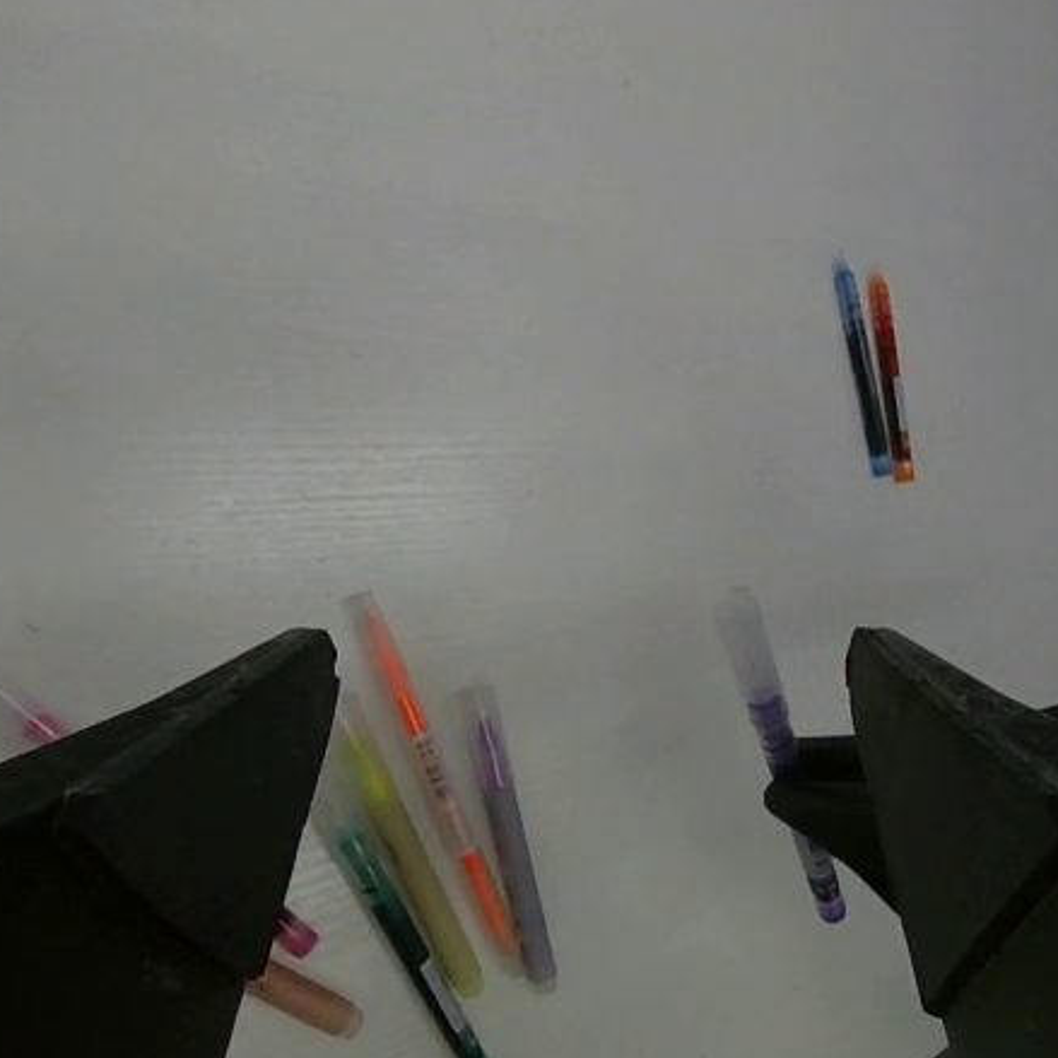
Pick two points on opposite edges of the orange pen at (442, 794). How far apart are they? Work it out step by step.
Real size ≈ 14.5 cm
Opposite edges: (356, 597), (514, 957)
Size in the image = √((514 - 356)² + (957 - 597)²) = 393 px
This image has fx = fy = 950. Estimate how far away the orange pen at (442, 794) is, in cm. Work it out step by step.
Distance = focal length · real size / size in the image = 950 · 14.5 / 393 = 35.1 cm
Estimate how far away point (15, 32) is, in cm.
26.7
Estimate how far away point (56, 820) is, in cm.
7.8
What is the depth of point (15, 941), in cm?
7.2
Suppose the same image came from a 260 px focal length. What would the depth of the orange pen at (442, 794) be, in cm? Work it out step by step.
Distance = focal length · real size / size in the image = 260 · 14.5 / 393 = 9.6 cm
